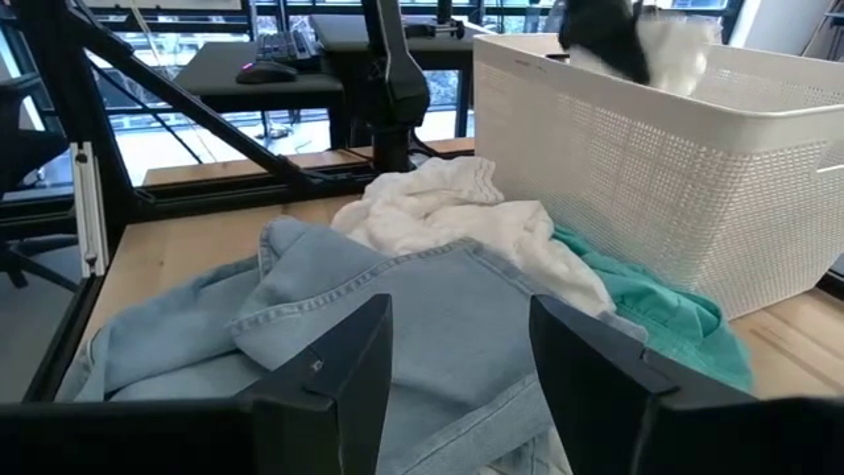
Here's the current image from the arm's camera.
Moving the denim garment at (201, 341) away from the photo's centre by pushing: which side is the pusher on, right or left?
right
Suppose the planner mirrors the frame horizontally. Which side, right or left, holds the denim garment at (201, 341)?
right
